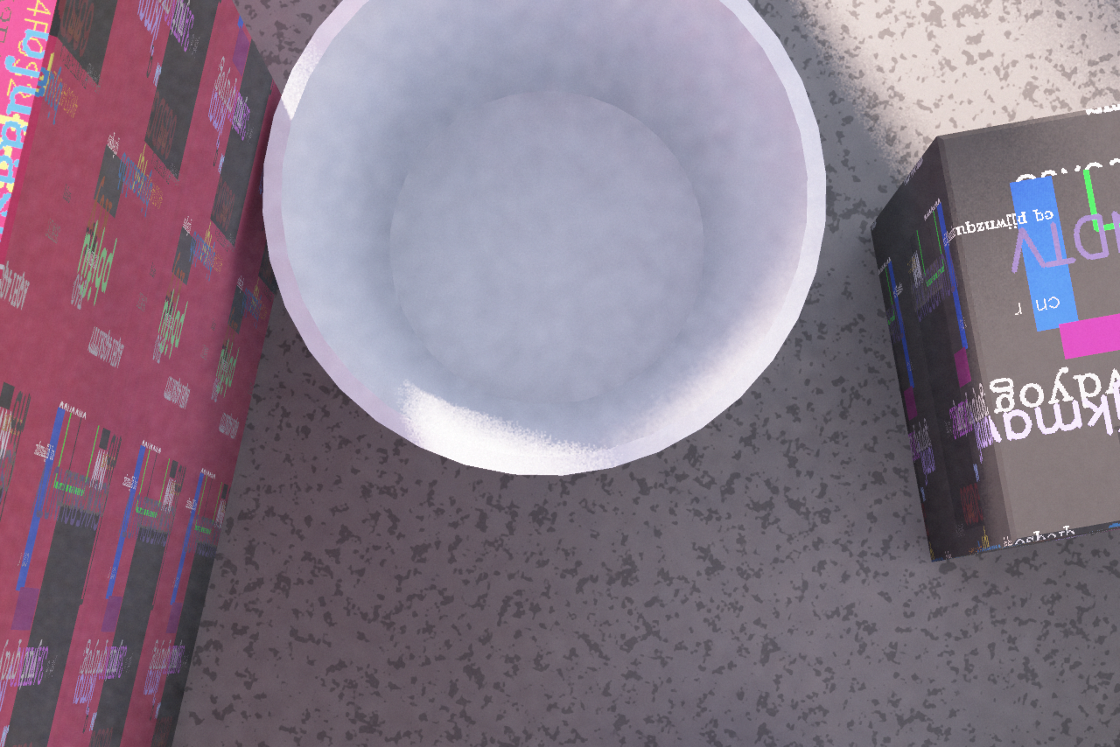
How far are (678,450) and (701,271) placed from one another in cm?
3.3

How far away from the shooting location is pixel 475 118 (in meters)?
0.67

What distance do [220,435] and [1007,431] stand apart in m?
0.15

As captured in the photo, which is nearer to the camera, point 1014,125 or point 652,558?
point 1014,125

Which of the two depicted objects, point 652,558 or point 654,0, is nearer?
point 654,0

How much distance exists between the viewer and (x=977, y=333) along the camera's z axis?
21.42 inches

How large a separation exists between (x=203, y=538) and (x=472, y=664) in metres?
0.06

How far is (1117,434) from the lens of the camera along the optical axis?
1.781ft

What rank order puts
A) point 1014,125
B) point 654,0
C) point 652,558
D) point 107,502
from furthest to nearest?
1. point 652,558
2. point 654,0
3. point 1014,125
4. point 107,502

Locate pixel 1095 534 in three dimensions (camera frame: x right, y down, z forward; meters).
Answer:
(0.098, 0.029, 0.663)

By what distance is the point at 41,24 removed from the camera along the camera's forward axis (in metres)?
0.38

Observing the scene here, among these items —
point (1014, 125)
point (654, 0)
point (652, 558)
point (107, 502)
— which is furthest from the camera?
point (652, 558)

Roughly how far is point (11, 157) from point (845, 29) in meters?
0.31

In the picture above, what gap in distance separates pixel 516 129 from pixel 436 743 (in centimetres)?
11.3

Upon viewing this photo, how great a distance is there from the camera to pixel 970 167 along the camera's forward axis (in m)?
0.55

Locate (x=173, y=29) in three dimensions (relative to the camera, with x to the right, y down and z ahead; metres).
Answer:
(-0.049, -0.044, 0.464)

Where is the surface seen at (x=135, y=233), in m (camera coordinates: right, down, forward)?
(-0.055, -0.018, 0.470)

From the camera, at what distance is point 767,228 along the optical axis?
0.61 metres

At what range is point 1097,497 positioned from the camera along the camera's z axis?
21.34 inches

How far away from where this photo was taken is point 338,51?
1.942ft

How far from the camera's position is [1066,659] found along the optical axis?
2.171 ft

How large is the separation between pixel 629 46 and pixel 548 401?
0.230ft
